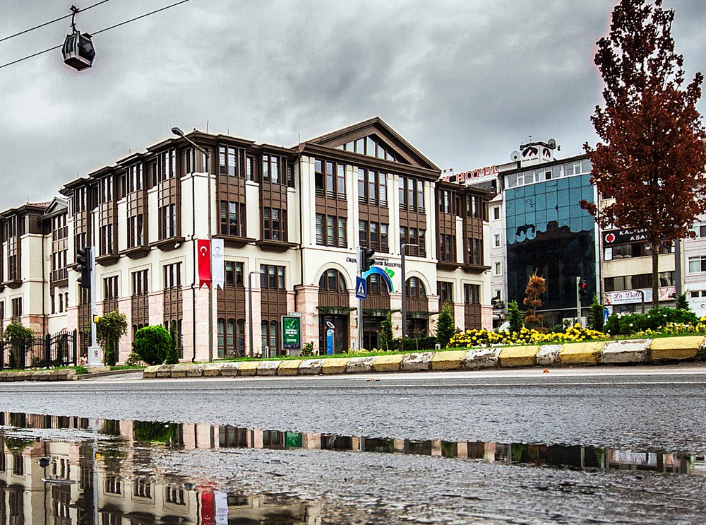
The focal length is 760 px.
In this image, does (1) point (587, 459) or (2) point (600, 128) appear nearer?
(1) point (587, 459)

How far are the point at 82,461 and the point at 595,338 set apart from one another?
52.3 feet

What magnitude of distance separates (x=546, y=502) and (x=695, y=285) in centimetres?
7548

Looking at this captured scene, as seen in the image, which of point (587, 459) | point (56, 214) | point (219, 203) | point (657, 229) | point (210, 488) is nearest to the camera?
point (210, 488)

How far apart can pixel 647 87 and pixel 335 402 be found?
17701mm

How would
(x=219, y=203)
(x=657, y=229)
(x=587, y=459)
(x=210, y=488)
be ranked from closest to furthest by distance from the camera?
(x=210, y=488), (x=587, y=459), (x=657, y=229), (x=219, y=203)

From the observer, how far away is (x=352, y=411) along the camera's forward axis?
9603mm

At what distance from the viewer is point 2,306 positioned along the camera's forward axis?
2713 inches

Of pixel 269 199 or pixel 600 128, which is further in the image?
pixel 269 199

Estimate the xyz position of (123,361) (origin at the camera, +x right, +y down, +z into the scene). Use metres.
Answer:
(-16.33, 7.00, 52.39)

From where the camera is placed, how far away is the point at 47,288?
65181mm

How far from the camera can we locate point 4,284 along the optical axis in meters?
67.9

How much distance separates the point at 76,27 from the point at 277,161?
123 feet

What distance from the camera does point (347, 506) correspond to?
3185mm

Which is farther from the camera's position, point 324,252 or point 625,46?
point 324,252

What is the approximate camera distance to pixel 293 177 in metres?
56.3

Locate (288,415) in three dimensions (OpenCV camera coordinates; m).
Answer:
(-0.81, 1.89, 9.28)

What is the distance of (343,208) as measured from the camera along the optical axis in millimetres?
57933

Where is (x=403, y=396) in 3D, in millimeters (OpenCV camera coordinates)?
(789, 2195, 12382)

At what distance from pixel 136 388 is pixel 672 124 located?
17.5 m

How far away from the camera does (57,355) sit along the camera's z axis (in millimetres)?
61972

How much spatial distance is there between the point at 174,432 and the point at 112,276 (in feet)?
172

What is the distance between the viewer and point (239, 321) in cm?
5112
